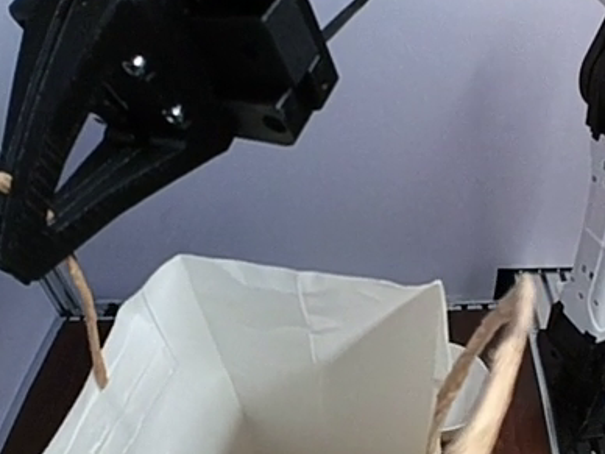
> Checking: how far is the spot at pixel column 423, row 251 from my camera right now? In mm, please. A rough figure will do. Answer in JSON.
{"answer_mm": 720}
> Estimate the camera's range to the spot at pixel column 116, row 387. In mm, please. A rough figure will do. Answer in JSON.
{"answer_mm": 209}
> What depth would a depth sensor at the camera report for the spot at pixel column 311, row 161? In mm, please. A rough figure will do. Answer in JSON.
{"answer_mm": 657}
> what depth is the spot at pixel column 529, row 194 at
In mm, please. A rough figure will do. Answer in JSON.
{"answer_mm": 647}
